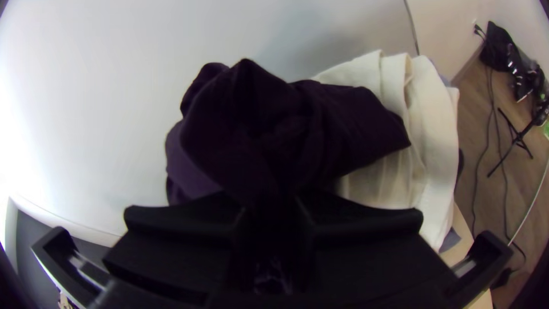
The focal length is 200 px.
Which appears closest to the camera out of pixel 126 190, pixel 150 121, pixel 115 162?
pixel 150 121

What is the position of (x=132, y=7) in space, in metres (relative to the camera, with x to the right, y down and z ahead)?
(-0.259, -0.225, 0.233)

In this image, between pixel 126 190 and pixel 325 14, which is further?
pixel 126 190

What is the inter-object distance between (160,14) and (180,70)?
130mm

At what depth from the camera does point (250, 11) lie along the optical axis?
12.77 inches

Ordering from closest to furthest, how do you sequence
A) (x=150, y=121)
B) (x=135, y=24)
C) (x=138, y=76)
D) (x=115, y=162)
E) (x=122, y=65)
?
(x=135, y=24) → (x=122, y=65) → (x=138, y=76) → (x=150, y=121) → (x=115, y=162)

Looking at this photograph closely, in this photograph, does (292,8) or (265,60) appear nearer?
(292,8)

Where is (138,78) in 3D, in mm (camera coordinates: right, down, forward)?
(-293, -114, 337)

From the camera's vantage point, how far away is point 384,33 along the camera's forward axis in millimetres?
414

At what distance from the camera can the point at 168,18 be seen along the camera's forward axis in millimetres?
280

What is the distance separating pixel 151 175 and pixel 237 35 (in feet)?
1.738

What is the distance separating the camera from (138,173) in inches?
21.08

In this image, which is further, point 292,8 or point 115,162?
point 115,162

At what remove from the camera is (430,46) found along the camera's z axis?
0.455 metres

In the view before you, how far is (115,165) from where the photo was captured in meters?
0.476

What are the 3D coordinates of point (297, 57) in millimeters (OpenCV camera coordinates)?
(50, -168, 426)

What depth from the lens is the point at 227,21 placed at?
32.7 centimetres

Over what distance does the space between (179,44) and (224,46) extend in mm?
92

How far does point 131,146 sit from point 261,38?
458 millimetres

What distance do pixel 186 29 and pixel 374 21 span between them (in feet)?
1.422

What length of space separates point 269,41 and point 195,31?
5.98 inches

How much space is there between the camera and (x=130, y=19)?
24.6cm

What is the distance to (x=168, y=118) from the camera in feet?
1.439
